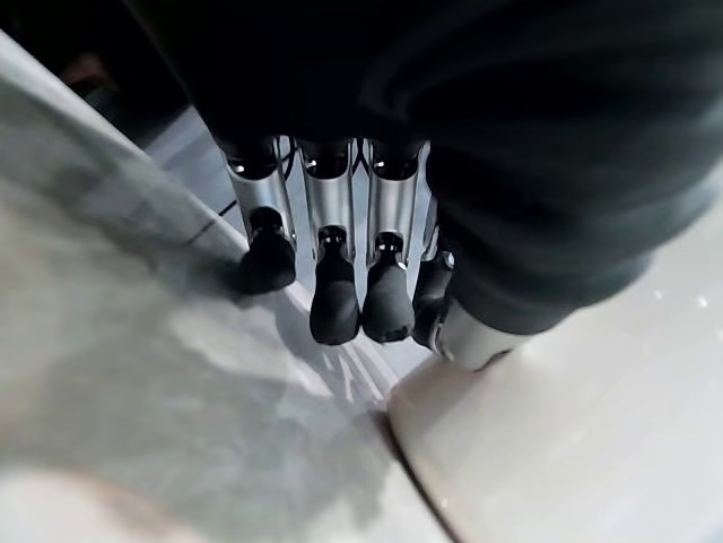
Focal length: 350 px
Measured in 3D, the distance from the surface at (x=469, y=471) to the surface at (x=480, y=328) is 8 centimeters.
Along the camera's viewing axis, the surface at (x=349, y=508) is 8 centimeters out.
The camera depth at the surface at (x=469, y=471) is 14 centimeters.
Of the surface at (x=168, y=309) and the surface at (x=602, y=491), the camera is closer to the surface at (x=168, y=309).
